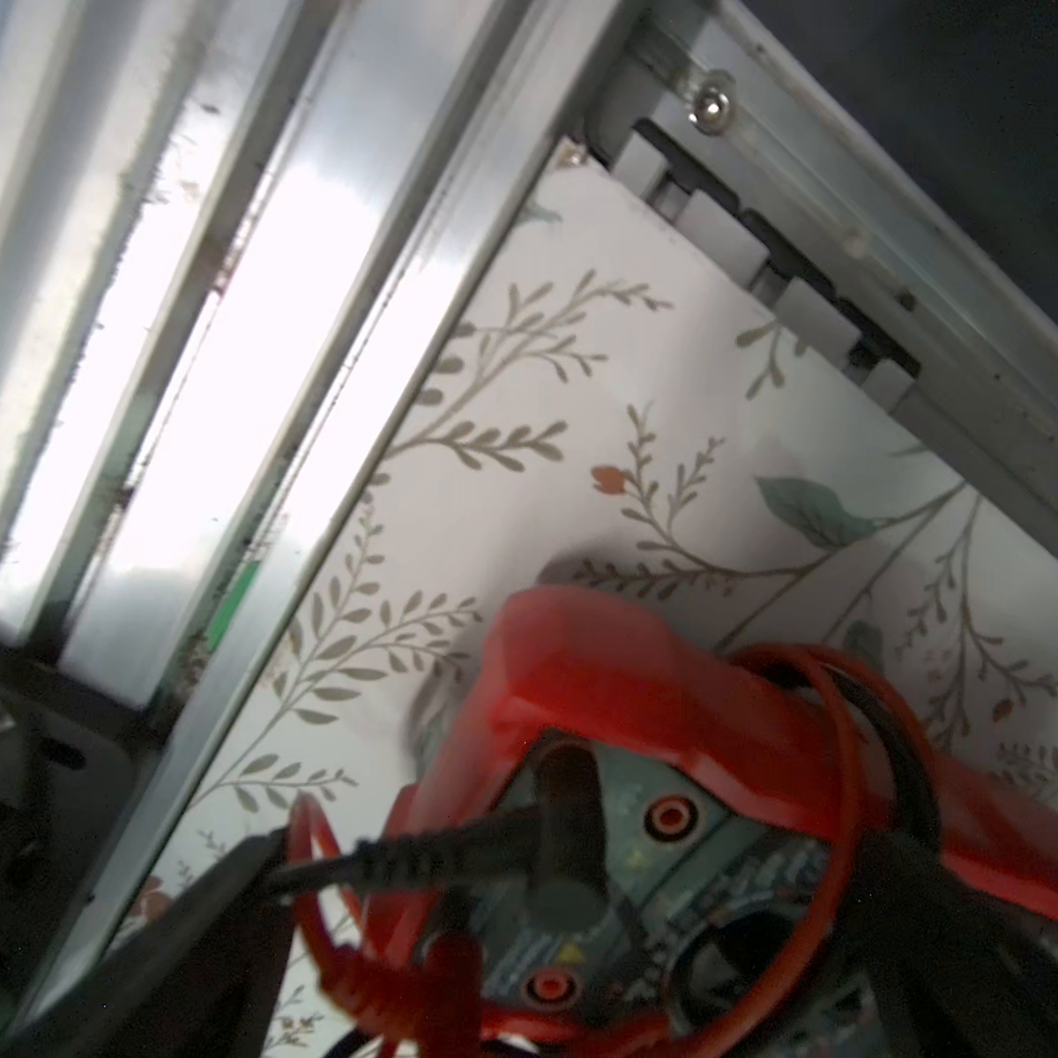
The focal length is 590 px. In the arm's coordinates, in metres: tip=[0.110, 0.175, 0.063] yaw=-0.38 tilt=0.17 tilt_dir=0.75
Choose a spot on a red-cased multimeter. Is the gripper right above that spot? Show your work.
Red-cased multimeter: pixel (711, 747)
Where the gripper would land: (549, 673)
Gap right in the image ≈ 0.023 m
Gap up in the image ≈ 0.019 m, after correcting for the viewing angle (in raw pixels, the point is below the landing spot)
Image right, in the arm's axes = (cos(yaw), sin(yaw)) = (cos(-0.38), sin(-0.38)) = (0.929, -0.371)
Image up, in the arm's axes = (-sin(yaw), cos(yaw)) = (0.371, 0.929)
Move = gap right × image right + gap up × image up = 0.023 × (0.929, -0.371) + 0.019 × (0.371, 0.929) = (0.028, 0.009) m
Goal = tip + move = (0.110, 0.175) + (0.028, 0.009) = (0.138, 0.184) m
Length of the move = √(0.028² + 0.009²) = 0.029 m
Lined up (within 0.02 m)? 0.029 ≥ 0.02, so no
